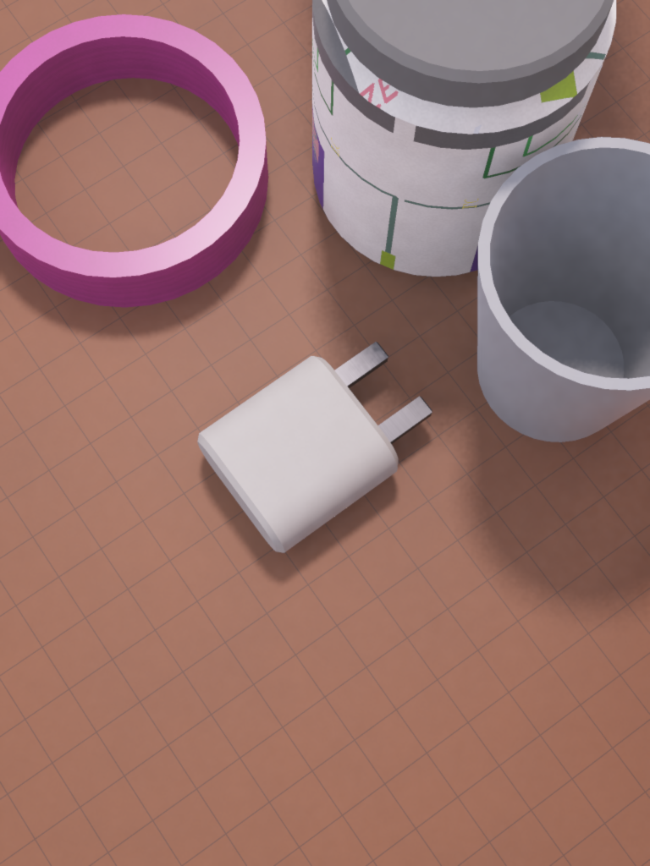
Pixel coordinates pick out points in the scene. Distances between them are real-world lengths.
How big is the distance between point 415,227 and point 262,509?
0.094 meters

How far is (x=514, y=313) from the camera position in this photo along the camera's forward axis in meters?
0.394

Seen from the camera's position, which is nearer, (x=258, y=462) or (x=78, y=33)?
(x=258, y=462)

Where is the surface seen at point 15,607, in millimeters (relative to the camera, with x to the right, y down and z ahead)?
(-93, 52, 370)

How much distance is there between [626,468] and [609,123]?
0.121m

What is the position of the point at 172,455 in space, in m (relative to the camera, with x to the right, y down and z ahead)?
(-0.047, 0.007, 0.384)

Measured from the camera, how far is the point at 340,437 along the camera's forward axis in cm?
36.3

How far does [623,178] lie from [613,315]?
6.4 centimetres

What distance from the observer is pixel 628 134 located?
41.7cm

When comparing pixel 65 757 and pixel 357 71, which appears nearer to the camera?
pixel 357 71

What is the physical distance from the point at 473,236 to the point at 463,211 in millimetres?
19

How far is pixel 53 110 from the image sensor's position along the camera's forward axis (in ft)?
1.369

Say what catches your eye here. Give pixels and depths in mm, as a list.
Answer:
- charger (306,447): 362 mm

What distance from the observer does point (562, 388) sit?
31.5cm

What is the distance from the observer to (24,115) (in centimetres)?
40.5

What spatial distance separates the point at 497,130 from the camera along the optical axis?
310 millimetres

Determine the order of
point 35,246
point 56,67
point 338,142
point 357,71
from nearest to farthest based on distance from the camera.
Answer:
1. point 357,71
2. point 338,142
3. point 35,246
4. point 56,67

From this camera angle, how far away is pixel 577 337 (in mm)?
392
